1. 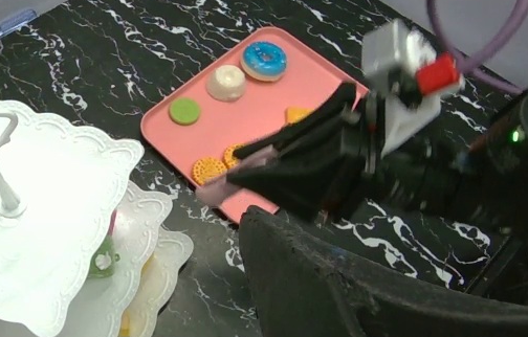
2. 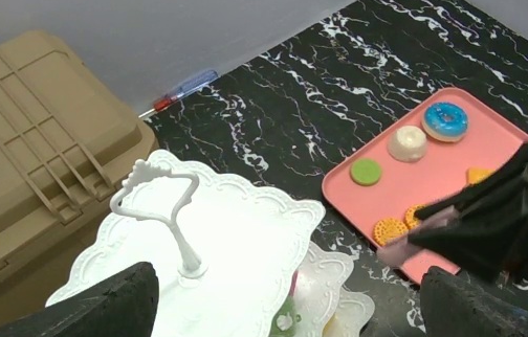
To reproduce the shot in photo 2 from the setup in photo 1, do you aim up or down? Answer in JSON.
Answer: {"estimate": "up"}
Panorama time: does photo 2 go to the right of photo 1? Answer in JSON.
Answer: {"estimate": "no"}
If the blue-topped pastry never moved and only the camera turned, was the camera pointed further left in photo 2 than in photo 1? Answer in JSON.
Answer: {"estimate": "yes"}
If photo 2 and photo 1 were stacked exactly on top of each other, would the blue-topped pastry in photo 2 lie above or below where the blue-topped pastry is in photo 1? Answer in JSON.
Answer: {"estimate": "below"}
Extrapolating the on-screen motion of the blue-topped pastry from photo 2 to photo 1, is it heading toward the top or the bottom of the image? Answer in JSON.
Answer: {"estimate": "the top"}
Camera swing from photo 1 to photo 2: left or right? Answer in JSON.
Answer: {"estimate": "left"}
